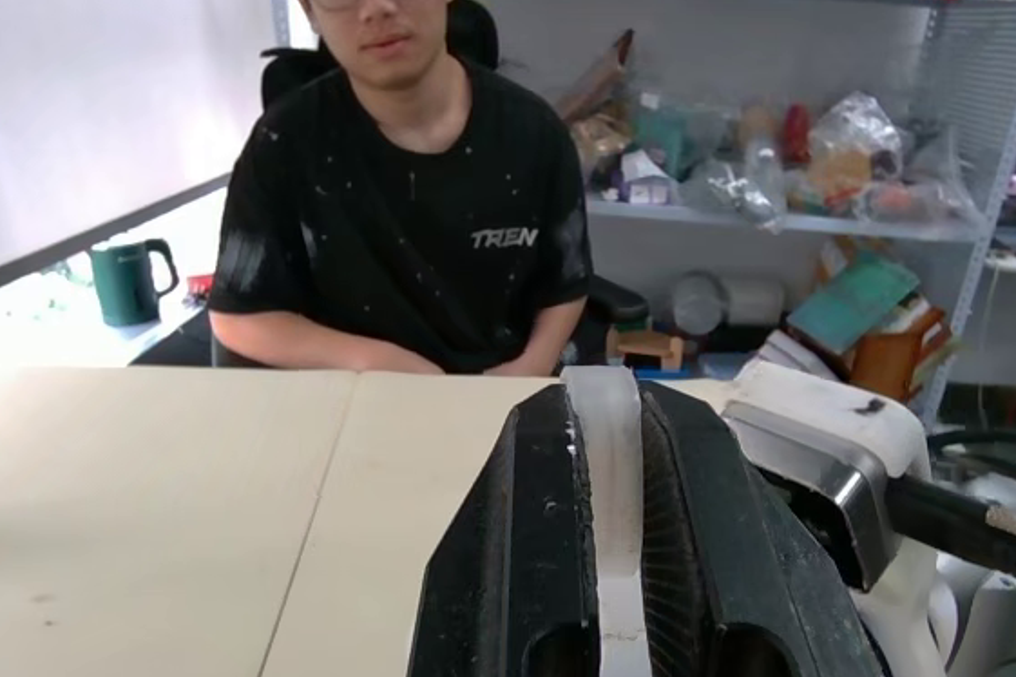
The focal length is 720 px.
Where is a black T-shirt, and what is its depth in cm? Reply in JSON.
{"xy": [406, 209], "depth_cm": 86.0}
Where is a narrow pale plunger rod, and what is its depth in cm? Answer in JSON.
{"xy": [607, 516], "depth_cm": 9.3}
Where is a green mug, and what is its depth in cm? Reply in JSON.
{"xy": [127, 283], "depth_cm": 137.8}
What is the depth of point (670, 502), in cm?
7.3
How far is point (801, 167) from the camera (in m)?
1.588
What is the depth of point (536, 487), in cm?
7.3
